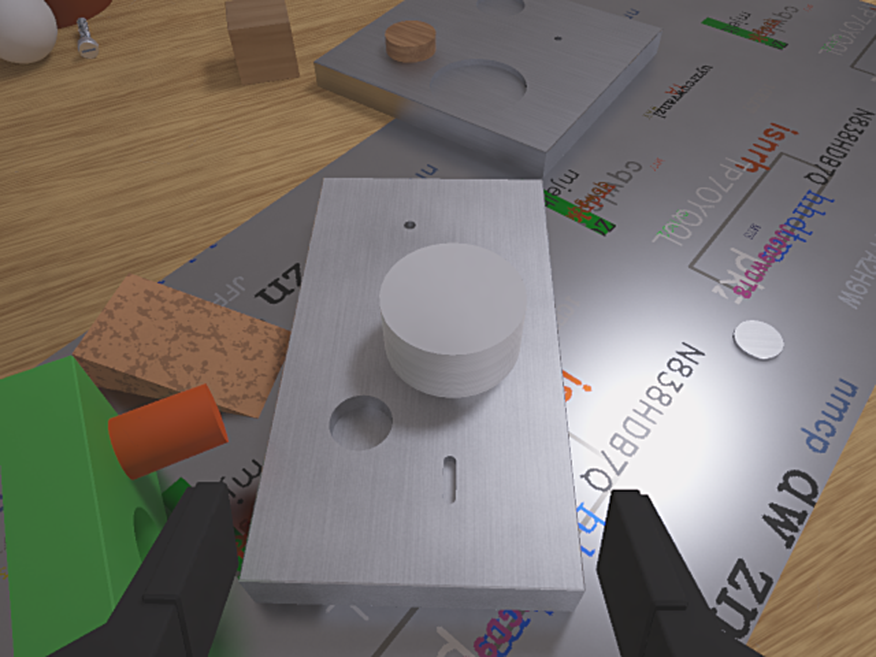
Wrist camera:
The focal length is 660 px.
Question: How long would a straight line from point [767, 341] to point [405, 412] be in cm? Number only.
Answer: 15

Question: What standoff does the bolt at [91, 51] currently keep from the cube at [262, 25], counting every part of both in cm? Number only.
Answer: 8

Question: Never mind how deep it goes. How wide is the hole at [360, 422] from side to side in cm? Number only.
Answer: 2

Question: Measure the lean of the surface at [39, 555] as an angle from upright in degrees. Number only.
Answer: 90

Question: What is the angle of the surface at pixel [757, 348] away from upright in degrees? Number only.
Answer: 89

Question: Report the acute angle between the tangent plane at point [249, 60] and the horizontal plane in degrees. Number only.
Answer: 90

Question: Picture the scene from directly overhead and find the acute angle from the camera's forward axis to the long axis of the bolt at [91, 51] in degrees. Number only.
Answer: 24

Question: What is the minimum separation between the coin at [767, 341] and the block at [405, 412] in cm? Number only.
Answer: 7

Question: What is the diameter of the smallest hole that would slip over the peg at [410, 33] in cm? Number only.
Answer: 3

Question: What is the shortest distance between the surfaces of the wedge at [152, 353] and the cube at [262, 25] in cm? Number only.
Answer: 17

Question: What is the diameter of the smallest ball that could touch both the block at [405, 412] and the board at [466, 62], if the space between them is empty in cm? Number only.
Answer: 3

